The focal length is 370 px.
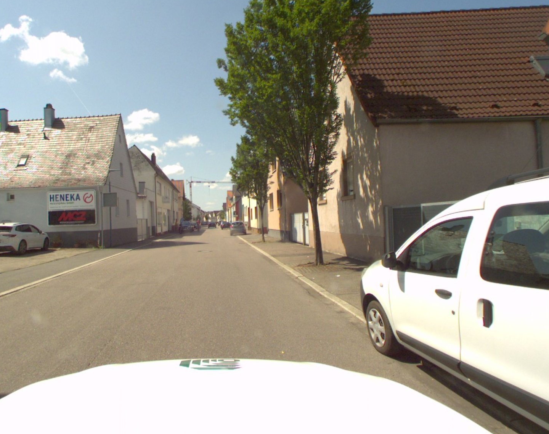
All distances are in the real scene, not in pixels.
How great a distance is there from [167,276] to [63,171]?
1659 cm

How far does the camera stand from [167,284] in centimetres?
858

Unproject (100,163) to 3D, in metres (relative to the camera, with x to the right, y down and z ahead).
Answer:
(-11.39, -3.48, 22.42)

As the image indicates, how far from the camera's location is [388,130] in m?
11.6

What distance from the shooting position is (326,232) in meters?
16.7

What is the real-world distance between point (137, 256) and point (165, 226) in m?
31.4

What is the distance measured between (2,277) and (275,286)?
8.25 meters

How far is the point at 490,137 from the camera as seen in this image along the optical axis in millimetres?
12108

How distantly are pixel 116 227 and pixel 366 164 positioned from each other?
57.9 ft

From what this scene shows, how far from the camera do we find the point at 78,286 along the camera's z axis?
851 centimetres

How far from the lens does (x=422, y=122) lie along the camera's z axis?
11.7m

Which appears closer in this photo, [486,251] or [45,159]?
[486,251]

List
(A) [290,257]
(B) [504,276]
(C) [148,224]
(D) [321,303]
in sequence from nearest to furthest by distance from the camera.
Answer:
1. (B) [504,276]
2. (D) [321,303]
3. (A) [290,257]
4. (C) [148,224]

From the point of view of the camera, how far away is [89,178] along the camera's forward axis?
2147 centimetres

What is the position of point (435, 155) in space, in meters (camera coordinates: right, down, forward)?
(4.49, -1.74, 11.78)

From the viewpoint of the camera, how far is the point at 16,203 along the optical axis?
2058 cm

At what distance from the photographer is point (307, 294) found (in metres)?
7.82

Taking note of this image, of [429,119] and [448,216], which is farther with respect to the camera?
[429,119]

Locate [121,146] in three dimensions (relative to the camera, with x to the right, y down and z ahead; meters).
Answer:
(-11.29, -5.09, 25.51)

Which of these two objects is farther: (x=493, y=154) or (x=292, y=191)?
(x=292, y=191)

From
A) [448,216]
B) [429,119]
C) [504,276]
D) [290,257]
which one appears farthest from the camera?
[290,257]

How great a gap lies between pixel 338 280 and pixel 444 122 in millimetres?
5976

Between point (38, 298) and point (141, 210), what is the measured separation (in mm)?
28037
